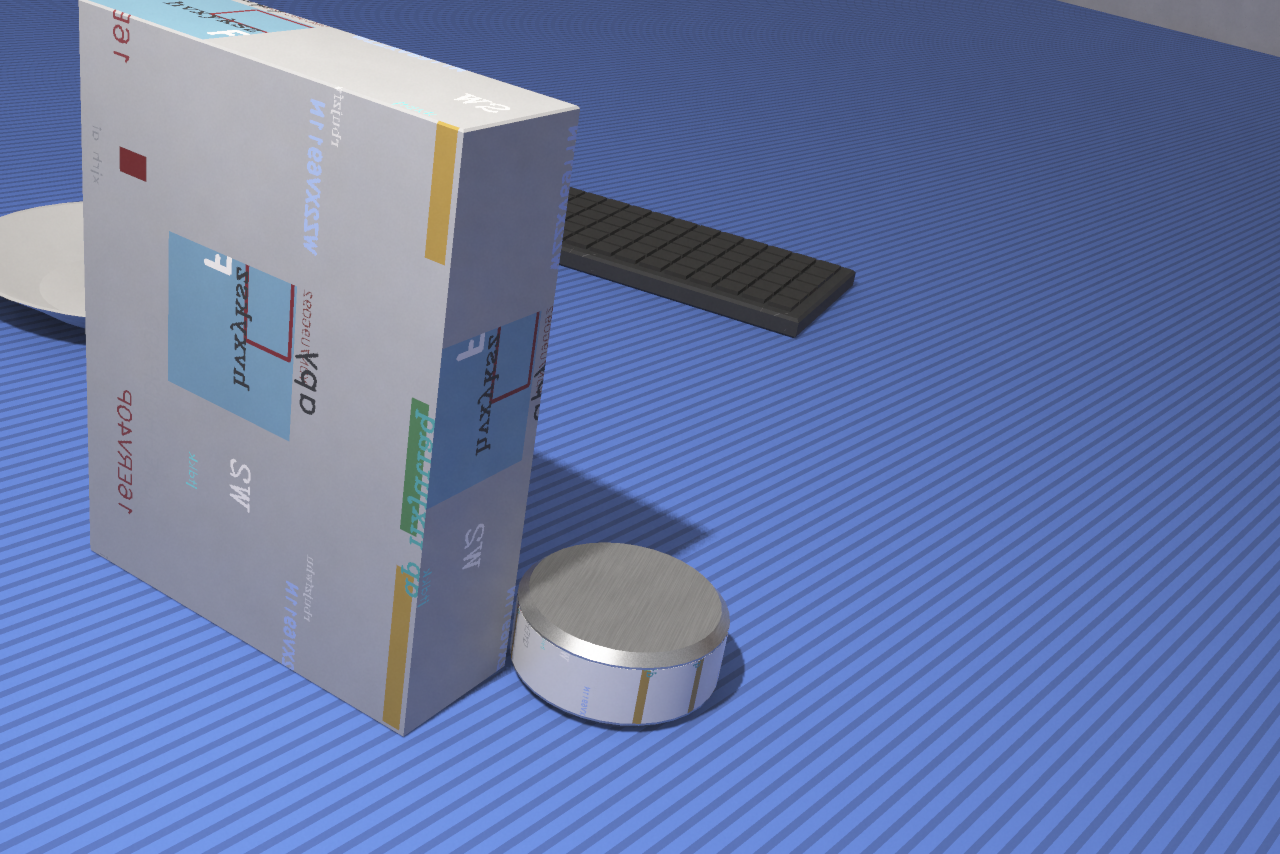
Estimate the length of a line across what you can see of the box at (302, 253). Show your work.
Real size ≈ 23.3 cm
Edges: (249, 644), (333, 28)
Size in the image = √((333 - 249)² + (644 - 28)²) = 622 px
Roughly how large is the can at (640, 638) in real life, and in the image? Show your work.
Real size ≈ 8.2 cm
Edges: (514, 614), (722, 655)
Size in the image = √((722 - 514)² + (655 - 614)²) = 212 px
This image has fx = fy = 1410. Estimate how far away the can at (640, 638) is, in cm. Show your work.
Distance from the camera = focal length · real size / size in the image = 1410 · 8.2 / 212 = 54.5 cm
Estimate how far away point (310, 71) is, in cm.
44.9
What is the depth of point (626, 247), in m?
0.993
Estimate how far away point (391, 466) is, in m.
0.476
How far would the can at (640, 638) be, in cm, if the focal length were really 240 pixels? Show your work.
Distance from the camera = focal length · real size / size in the image = 240 · 8.2 / 212 = 9.3 cm
